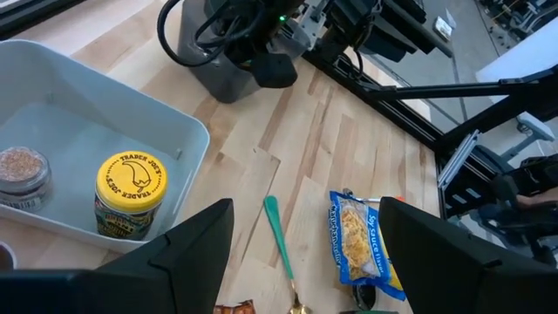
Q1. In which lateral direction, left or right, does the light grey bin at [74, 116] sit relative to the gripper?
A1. Left!

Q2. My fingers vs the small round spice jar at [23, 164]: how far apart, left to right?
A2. That's 21.7 cm left.

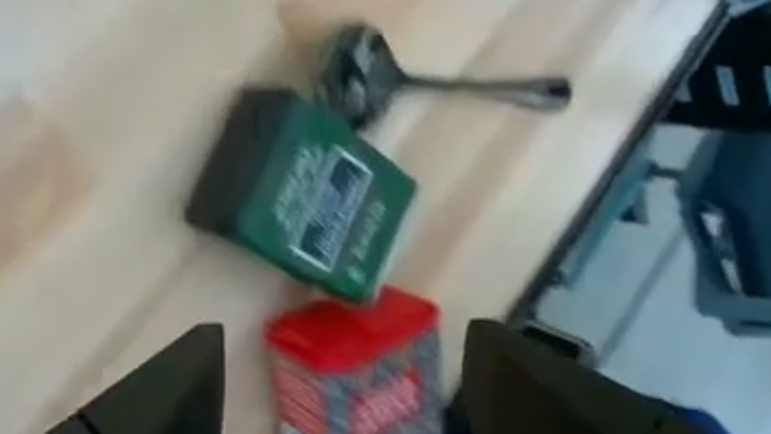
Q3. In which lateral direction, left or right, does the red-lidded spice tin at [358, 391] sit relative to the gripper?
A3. Right!

